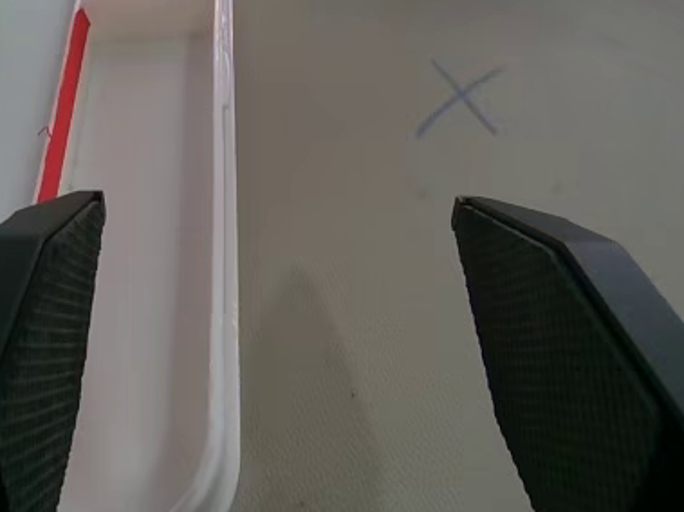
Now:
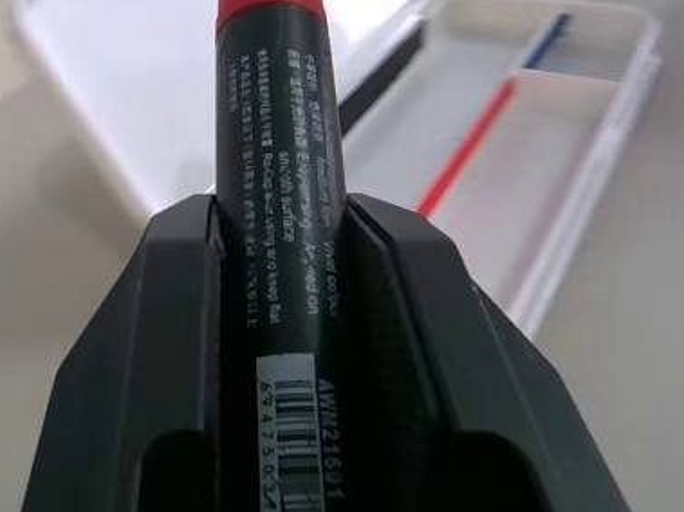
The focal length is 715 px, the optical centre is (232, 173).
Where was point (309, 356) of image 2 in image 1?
moved
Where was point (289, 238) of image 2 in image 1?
moved
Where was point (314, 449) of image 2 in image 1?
moved
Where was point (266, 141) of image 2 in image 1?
moved
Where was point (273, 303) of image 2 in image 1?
moved
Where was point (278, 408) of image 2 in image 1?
moved
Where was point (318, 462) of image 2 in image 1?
moved
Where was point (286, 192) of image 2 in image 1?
moved
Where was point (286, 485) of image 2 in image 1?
moved
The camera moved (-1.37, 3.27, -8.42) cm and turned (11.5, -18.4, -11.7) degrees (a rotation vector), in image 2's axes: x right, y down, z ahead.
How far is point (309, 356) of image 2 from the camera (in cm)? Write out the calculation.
Match in image 1: it moved, so can't triangulate
Estimated depth: about 7.3 cm
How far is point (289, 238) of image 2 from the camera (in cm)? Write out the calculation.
Match in image 1: it moved, so can't triangulate
Estimated depth: about 8.2 cm
